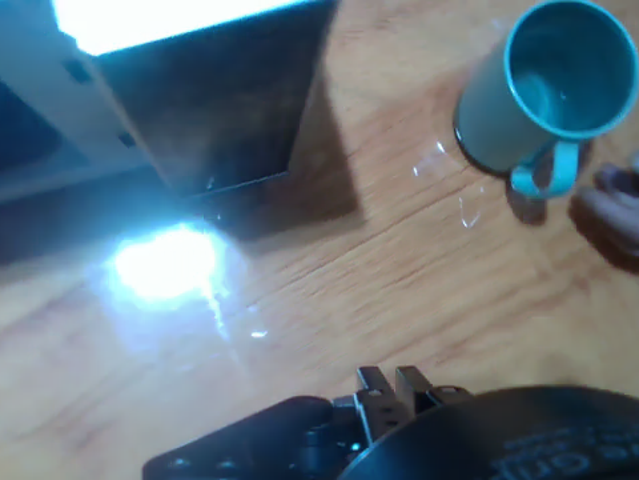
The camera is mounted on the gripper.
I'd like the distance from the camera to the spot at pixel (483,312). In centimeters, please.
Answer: Estimated at 44.5 centimeters.
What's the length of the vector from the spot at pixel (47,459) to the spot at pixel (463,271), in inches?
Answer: Just about 12.6 inches.
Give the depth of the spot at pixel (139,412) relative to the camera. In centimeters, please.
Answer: Approximately 41.0 centimeters.
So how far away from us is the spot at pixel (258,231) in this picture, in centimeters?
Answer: Its depth is about 43.5 centimeters.
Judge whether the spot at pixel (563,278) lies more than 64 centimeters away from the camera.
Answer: no
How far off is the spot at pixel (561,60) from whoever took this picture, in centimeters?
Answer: Approximately 41.6 centimeters.
